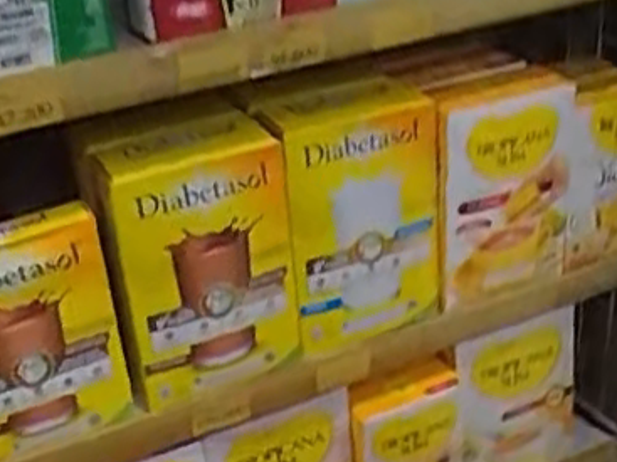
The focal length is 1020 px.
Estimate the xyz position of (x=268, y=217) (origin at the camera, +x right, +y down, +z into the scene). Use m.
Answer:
(-0.032, -0.011, 0.810)

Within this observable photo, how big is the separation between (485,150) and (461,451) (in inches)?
11.98

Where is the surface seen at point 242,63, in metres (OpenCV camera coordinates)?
(-0.047, -0.121, 0.737)

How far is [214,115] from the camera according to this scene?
0.820 metres

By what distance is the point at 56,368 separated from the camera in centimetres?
77.9

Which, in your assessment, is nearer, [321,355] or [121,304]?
[121,304]

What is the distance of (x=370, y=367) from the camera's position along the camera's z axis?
90.7cm

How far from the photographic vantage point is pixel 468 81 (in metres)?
0.911

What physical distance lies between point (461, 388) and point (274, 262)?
245 millimetres

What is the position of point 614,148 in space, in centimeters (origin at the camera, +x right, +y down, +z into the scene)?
(29.1, -7.8, 96.8)

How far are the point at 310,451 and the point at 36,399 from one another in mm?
263

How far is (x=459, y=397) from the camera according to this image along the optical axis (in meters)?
0.962

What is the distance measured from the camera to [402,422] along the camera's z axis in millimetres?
932

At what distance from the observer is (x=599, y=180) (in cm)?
95.2

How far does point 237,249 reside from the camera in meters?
0.808

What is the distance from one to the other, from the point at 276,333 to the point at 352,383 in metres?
0.095

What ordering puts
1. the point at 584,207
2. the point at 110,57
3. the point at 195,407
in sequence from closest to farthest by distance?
1. the point at 110,57
2. the point at 195,407
3. the point at 584,207

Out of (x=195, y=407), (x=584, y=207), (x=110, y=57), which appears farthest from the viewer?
(x=584, y=207)

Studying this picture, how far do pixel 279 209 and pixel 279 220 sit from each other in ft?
0.034

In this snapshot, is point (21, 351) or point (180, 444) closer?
point (21, 351)

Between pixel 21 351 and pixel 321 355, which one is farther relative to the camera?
pixel 321 355

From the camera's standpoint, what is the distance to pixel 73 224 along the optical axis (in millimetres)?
760

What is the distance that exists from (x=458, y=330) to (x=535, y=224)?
0.123m
